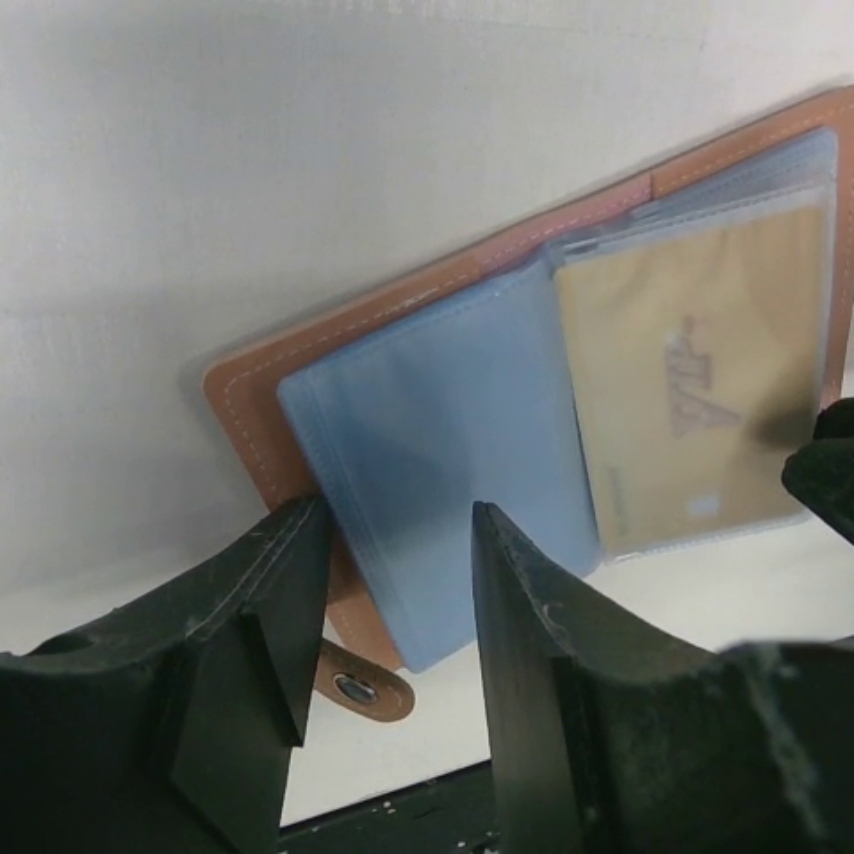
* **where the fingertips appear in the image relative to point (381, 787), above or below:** above
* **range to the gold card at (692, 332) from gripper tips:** 3.1 inches
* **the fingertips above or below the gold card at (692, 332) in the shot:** below
